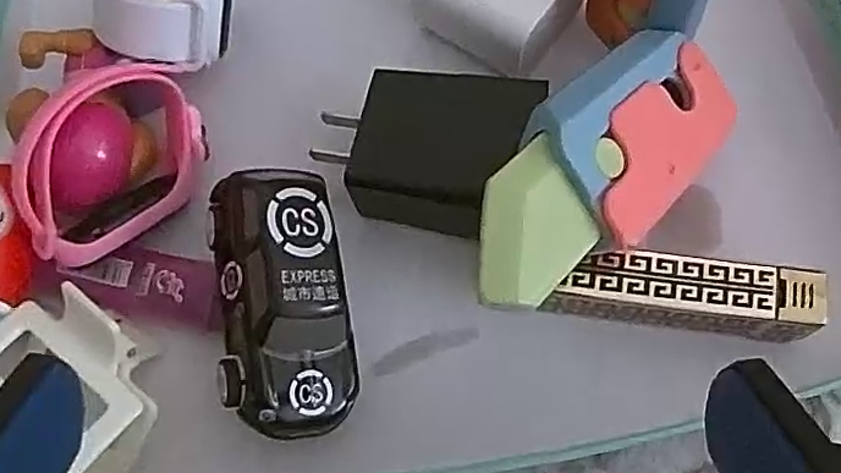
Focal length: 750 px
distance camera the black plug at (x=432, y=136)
Looking through the camera, the black plug at (x=432, y=136) is about 203 millimetres away.
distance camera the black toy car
Looking through the camera, the black toy car is about 176 millimetres away.
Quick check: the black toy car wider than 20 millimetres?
Yes.
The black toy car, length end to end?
In real life, the black toy car is about 69 millimetres long.
